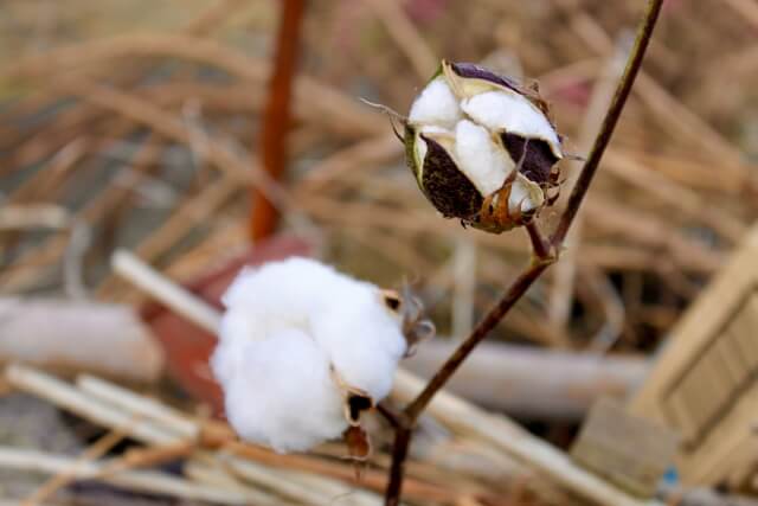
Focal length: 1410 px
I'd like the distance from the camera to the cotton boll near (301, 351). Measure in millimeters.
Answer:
347 millimeters
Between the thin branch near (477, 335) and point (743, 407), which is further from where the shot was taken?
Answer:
point (743, 407)
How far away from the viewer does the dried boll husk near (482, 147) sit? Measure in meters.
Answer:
0.309 meters
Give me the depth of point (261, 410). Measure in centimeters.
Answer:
34.9 centimeters
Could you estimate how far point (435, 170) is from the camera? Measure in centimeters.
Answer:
31.0 centimeters
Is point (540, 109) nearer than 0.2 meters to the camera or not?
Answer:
no
